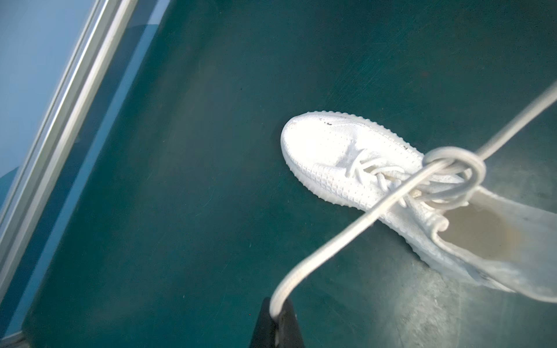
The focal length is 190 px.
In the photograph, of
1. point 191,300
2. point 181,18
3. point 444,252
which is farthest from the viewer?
point 181,18

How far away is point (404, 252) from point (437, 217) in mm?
78

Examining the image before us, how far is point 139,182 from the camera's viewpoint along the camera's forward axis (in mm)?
327

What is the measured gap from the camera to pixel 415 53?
0.226 metres

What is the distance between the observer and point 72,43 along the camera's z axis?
12.02 inches

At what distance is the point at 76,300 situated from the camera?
1.128ft

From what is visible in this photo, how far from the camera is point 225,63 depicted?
0.987 ft

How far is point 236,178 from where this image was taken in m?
0.275

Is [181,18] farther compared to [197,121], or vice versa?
[181,18]

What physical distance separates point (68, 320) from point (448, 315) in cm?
56.9

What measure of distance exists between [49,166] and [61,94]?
11.0cm

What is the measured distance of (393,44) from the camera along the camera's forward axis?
23.4 centimetres

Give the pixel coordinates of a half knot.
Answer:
[452,169]

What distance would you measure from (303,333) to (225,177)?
0.682 feet

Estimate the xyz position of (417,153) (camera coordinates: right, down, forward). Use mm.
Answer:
(140, -32, 192)

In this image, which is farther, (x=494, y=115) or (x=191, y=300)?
(x=191, y=300)

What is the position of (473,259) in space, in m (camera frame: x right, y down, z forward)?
(0.140, 0.046, 0.138)

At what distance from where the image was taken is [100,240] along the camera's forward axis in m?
0.341
